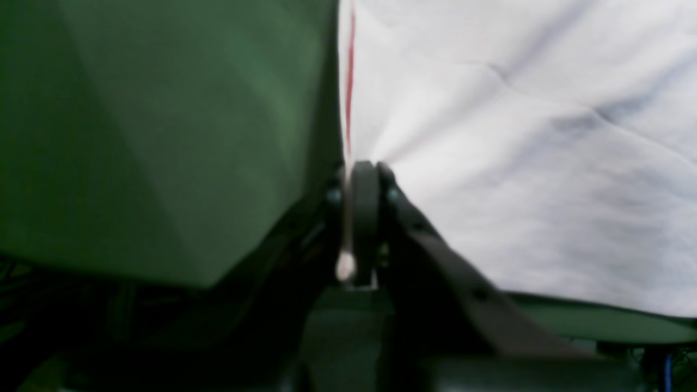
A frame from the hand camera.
the spot at pixel (99, 99) camera distance - 17 cm
the spot at pixel (673, 282)–the spot at pixel (654, 27) distance - 18 cm
the spot at pixel (157, 237) depth (from camera) - 17 cm
depth reading for the spot at pixel (481, 204) - 19 cm
closest to lens, the spot at pixel (141, 211) or the spot at pixel (654, 27) - the spot at pixel (141, 211)
estimated depth of the spot at pixel (45, 31) - 17 cm
the spot at pixel (673, 282) distance from lens - 20 cm
